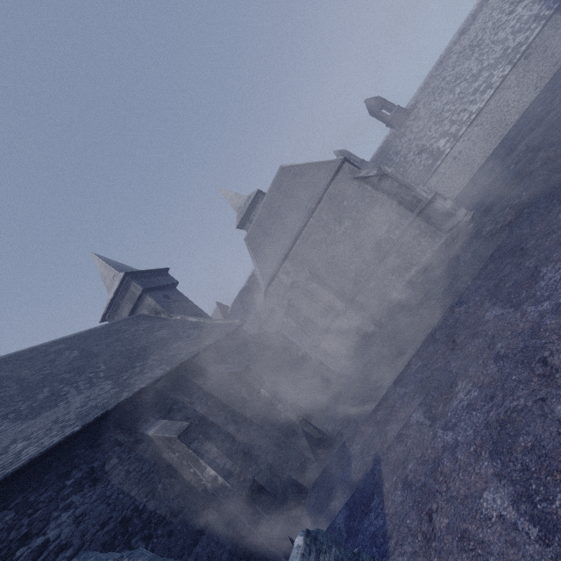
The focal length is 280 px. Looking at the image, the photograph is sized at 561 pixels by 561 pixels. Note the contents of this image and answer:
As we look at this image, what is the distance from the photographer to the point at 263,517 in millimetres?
7773

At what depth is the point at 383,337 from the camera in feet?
50.1

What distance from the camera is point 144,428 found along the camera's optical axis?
9.01m

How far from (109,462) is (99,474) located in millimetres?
364

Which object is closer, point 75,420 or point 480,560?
point 480,560

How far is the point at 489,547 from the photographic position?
3703mm

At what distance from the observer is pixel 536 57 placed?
21.6 metres

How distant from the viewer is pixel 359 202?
16.6 m

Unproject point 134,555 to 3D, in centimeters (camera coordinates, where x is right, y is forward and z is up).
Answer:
(-258, 496, -486)

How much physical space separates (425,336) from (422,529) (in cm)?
653

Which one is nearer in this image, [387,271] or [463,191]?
[387,271]

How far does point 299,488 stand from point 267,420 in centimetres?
279

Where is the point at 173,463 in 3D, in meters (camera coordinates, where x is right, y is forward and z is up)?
(-3.28, 8.56, -5.58)

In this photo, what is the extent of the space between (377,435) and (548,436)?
5275 millimetres

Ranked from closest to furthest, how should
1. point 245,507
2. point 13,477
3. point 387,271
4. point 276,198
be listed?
1. point 13,477
2. point 245,507
3. point 387,271
4. point 276,198

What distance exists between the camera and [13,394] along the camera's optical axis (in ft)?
31.3

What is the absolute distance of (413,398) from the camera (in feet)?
26.5

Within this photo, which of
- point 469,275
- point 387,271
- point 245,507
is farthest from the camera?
point 387,271

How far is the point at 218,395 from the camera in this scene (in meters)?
12.0

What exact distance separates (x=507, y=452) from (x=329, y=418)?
36.0ft

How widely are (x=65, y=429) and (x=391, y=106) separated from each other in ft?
119

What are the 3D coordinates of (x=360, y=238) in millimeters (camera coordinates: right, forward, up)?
(4910, 17172, 2549)

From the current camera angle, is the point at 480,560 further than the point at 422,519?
No
